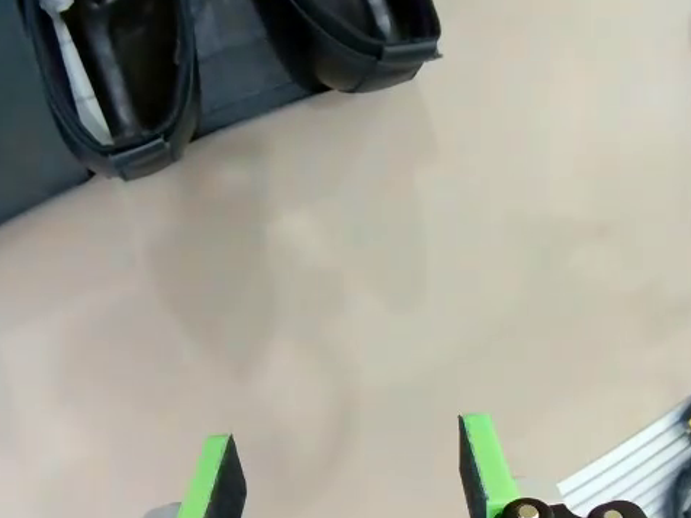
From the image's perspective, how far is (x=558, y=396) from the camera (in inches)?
16.97

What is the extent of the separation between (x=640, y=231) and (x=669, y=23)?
218 mm

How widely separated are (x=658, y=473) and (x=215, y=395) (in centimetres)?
67.6

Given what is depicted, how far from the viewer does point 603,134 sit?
413 millimetres

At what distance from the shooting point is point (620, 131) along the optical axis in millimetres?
417

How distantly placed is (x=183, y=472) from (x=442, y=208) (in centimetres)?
28.2

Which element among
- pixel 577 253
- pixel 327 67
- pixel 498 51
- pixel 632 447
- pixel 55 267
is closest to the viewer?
pixel 327 67

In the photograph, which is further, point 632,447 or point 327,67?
point 632,447

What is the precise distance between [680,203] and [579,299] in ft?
0.505

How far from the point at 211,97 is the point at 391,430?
0.278 meters

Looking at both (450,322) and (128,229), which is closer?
(128,229)

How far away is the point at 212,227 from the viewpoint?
0.355 meters

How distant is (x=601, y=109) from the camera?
41.0 cm

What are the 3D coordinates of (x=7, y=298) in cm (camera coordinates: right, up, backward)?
(-24.4, -2.4, -32.6)

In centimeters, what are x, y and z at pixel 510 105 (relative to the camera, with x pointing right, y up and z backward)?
(12.9, 12.3, -39.2)

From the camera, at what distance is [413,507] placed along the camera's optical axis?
412 mm

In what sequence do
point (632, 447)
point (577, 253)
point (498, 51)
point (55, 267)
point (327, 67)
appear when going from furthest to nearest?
point (632, 447) > point (577, 253) > point (498, 51) > point (55, 267) > point (327, 67)

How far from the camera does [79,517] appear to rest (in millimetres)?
352

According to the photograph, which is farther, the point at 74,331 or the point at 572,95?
the point at 572,95

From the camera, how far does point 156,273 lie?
35.0 centimetres

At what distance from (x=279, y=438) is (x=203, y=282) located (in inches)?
5.19

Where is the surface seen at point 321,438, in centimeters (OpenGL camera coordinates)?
(-1.8, -13.8, -38.8)

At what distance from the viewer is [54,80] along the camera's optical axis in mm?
196
